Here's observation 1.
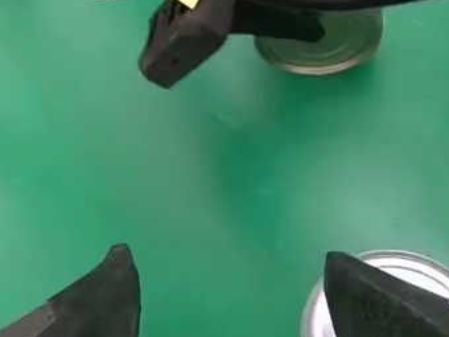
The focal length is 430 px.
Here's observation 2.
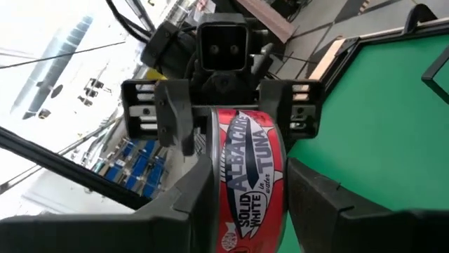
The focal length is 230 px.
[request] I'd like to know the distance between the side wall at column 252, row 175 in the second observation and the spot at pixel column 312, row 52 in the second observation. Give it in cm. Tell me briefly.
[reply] The distance is about 334.3 cm.
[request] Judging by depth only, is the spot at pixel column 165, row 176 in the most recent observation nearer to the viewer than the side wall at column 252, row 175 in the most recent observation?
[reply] no
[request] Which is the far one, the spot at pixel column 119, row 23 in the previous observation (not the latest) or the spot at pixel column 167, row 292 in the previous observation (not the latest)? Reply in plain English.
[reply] The spot at pixel column 119, row 23 in the previous observation (not the latest), I'd say.
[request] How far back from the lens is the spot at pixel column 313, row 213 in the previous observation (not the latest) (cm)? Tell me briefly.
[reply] About 27.4 cm from the camera.
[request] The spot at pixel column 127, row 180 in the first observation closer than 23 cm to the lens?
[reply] no
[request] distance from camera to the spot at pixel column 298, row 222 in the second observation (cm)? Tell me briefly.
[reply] Around 8.9 cm.
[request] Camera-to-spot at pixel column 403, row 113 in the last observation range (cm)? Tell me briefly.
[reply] Roughly 42.5 cm.
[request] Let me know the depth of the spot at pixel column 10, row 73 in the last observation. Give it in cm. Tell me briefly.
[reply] It's roughly 261.3 cm from the lens.
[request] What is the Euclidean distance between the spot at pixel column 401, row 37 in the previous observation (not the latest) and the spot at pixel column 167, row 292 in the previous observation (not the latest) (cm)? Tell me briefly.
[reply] The distance is about 24.1 cm.
